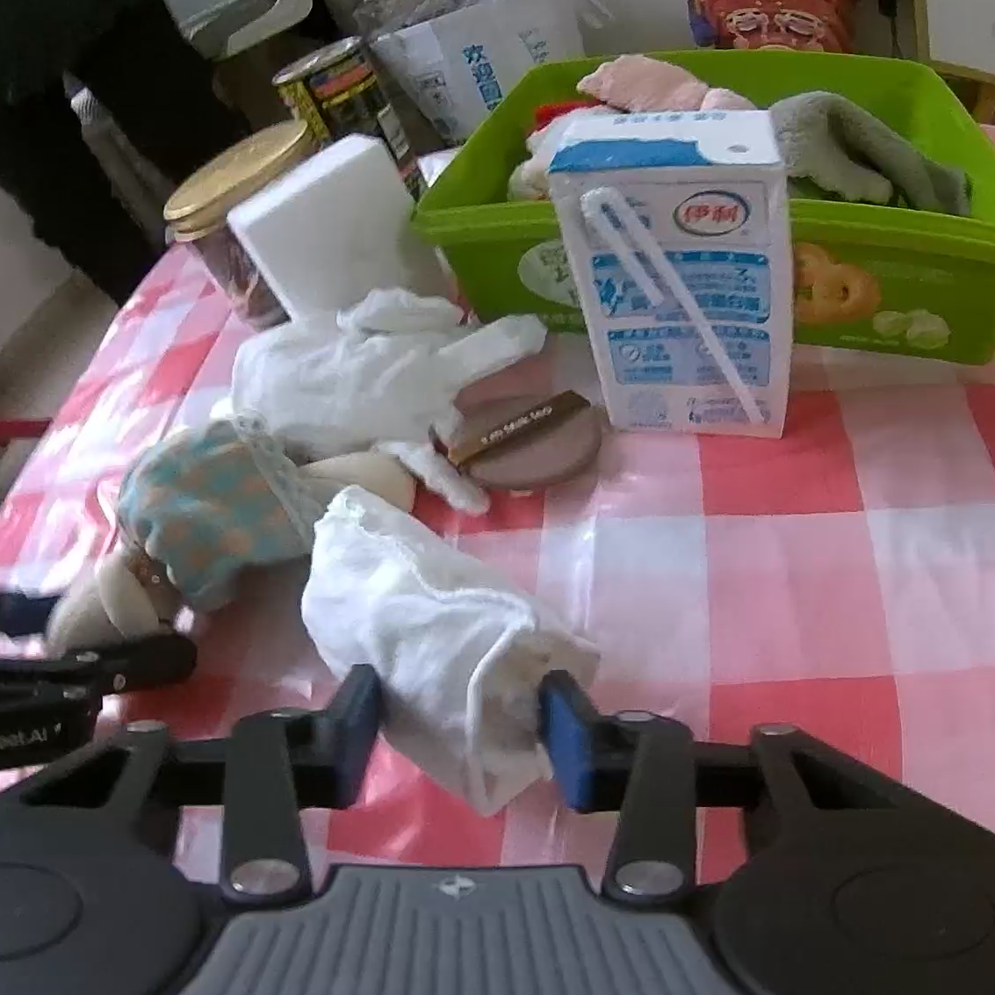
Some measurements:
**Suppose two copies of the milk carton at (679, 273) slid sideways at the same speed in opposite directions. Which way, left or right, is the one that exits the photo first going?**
right

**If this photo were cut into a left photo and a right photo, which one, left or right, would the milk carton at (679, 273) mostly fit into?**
right

